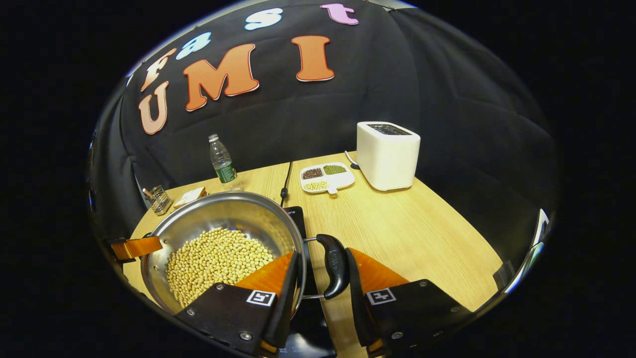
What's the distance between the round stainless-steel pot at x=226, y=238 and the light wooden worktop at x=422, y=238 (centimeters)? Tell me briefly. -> 33.9 centimetres
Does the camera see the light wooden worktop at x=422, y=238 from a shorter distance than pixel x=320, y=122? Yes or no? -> Yes.
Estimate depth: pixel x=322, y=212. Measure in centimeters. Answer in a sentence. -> Its depth is about 34.5 centimetres.
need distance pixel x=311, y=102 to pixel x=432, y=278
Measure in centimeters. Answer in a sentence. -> I'd say 69.5 centimetres.
